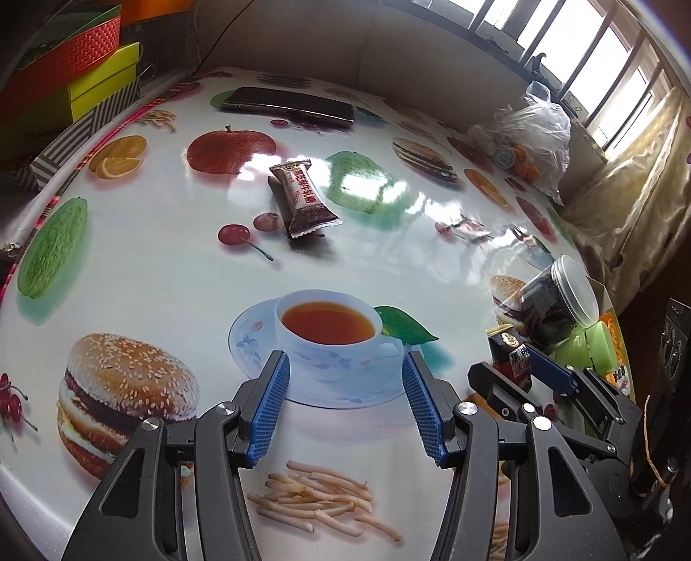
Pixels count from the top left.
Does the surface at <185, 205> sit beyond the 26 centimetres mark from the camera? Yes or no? No.
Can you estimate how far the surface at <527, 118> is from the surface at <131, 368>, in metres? I'd say 0.596 metres.
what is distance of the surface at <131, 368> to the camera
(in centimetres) Depth: 9.8 centimetres.
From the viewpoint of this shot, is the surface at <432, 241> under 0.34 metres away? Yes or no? Yes.
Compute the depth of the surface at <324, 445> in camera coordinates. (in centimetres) Maybe 11.3 centimetres.
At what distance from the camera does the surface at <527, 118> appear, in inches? 12.3 inches or so.
